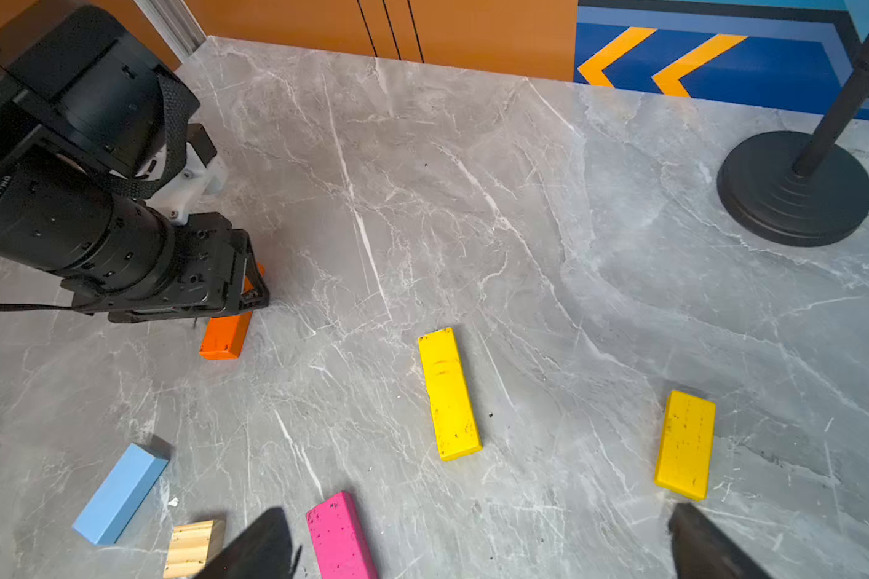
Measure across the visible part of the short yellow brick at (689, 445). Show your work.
Actual size ≈ 3.1 cm
Edges: (661, 441), (710, 449)
Size in the image = √((710 − 661)² + (449 − 441)²) = 50 px
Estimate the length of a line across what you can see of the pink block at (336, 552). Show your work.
Actual size ≈ 3.3 cm
Edges: (316, 559), (366, 543)
Size in the image = √((366 − 316)² + (559 − 543)²) = 52 px
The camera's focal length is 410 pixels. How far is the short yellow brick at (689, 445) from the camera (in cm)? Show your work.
Depth = focal length × actual size ÷ size in the image = 410 × 3.1 ÷ 50 = 25.4 cm
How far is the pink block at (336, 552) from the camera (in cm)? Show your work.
Depth = focal length × actual size ÷ size in the image = 410 × 3.3 ÷ 52 = 26.0 cm
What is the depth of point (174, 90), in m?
0.225
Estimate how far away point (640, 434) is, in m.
0.293
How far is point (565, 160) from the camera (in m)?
0.423
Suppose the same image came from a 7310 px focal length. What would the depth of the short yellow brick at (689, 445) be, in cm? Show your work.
Depth = focal length × actual size ÷ size in the image = 7310 × 3.1 ÷ 50 = 453.2 cm
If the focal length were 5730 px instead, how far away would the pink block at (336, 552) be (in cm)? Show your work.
Depth = focal length × actual size ÷ size in the image = 5730 × 3.3 ÷ 52 = 363.6 cm
